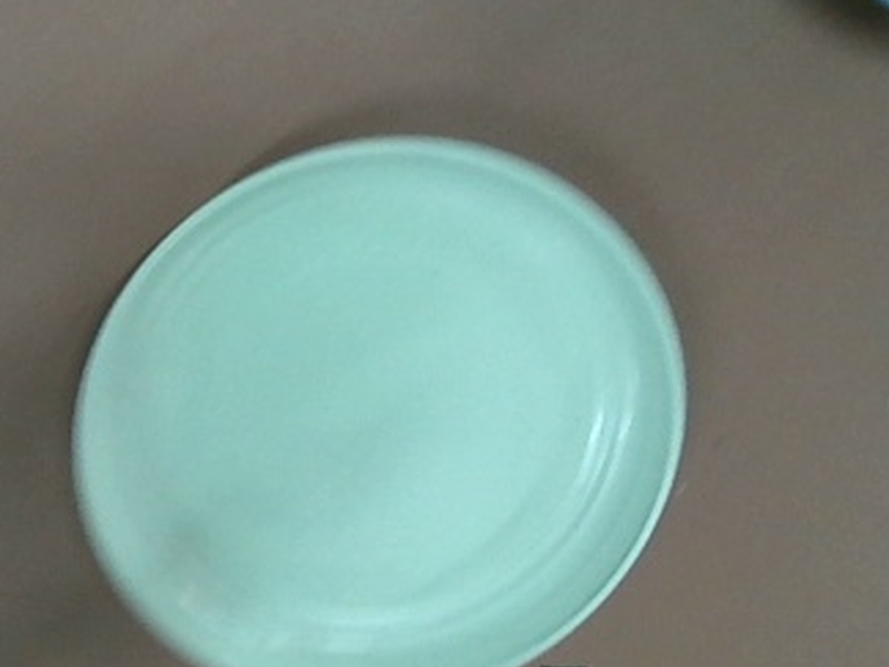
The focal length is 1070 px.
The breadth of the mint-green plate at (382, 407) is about 8.0 in.
